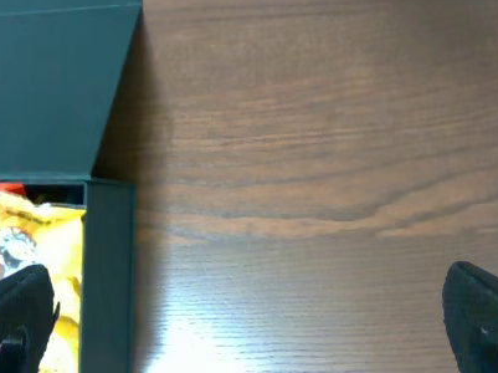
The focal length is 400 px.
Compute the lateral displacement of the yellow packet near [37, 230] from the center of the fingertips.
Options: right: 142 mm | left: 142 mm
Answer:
left: 142 mm
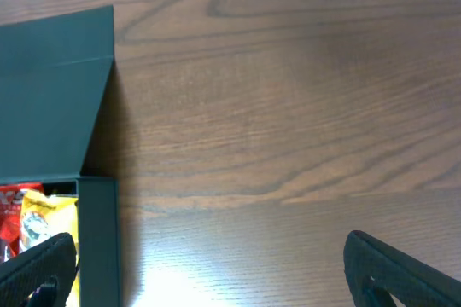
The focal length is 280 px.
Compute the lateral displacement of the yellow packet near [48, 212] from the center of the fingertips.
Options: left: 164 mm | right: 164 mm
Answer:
left: 164 mm
